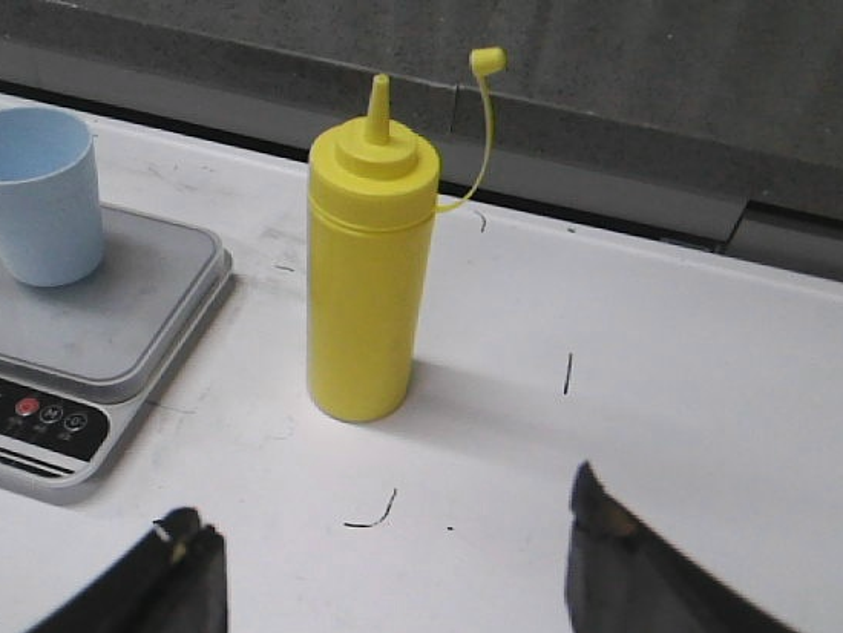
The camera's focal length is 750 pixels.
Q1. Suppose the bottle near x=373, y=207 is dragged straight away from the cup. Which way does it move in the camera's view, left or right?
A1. Right.

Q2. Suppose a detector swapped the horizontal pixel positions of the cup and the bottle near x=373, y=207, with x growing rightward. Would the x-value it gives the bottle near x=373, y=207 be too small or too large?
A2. Too small.

